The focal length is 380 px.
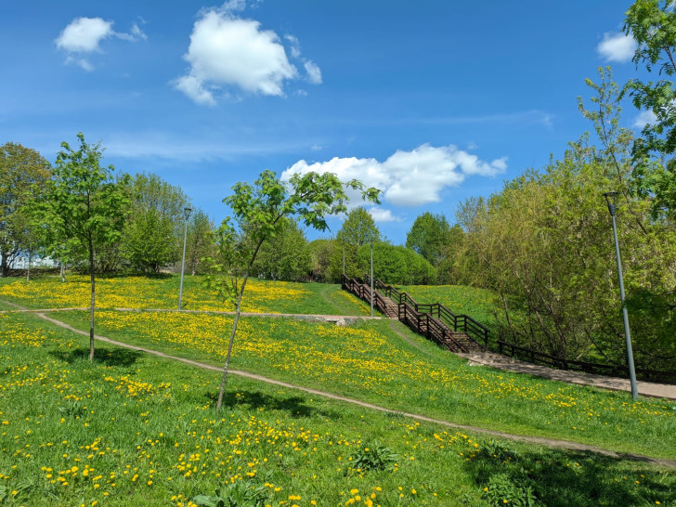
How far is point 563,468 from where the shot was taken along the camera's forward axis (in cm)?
653

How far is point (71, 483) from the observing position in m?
4.80

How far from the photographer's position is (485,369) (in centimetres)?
1836

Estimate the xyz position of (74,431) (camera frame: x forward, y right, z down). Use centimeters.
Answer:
(628, -433, 292)

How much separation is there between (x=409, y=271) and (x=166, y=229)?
149ft

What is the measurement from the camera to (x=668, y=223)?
16.7m

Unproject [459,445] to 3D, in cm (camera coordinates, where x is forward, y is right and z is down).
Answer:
(728, 231, 365)

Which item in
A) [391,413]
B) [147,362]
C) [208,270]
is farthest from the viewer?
[208,270]

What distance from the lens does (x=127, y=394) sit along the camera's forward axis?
28.6 feet

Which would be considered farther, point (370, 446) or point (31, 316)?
point (31, 316)

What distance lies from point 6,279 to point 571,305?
1810 inches

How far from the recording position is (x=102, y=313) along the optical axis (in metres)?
21.2

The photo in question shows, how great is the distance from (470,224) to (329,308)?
13.6m

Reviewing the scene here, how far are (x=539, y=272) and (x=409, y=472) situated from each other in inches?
679

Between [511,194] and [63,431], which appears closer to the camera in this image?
[63,431]

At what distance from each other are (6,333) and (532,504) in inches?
694

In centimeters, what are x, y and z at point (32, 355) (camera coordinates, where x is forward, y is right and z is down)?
(1143, -913, 304)

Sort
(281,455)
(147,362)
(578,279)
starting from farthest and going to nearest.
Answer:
(578,279) → (147,362) → (281,455)

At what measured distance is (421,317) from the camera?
27.0m

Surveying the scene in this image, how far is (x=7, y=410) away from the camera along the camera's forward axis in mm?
7074

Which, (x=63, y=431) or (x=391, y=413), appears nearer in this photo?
(x=63, y=431)

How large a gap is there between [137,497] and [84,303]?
2409 cm

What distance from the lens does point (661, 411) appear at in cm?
1205
